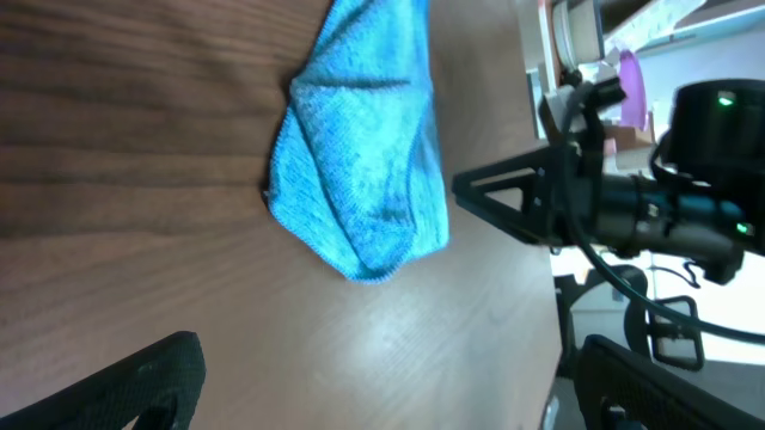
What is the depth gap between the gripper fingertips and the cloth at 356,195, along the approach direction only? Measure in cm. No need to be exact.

14 cm.

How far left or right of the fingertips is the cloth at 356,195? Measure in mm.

Left: 16 mm.

